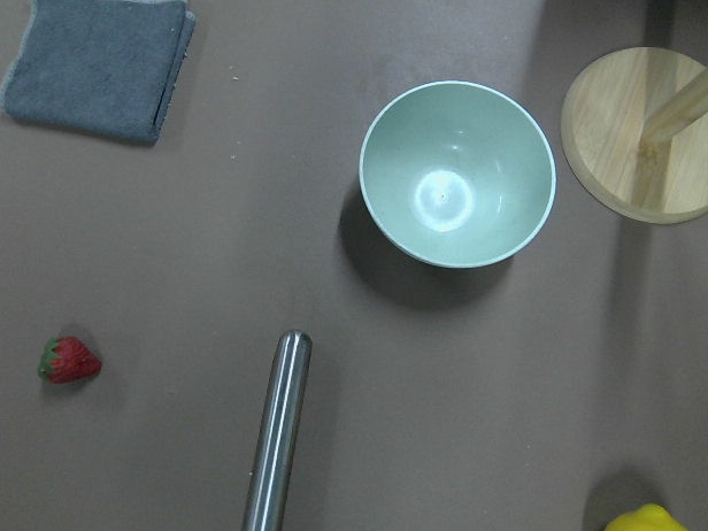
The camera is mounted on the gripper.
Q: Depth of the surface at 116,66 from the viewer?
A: 41.7 cm
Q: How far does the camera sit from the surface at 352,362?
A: 38.4 cm
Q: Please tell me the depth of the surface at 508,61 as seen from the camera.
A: 44.1 cm
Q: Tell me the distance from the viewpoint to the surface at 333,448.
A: 37.1 cm
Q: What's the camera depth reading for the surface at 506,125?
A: 38.1 cm
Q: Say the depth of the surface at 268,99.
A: 42.6 cm
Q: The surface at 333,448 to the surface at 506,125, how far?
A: 26.0 cm
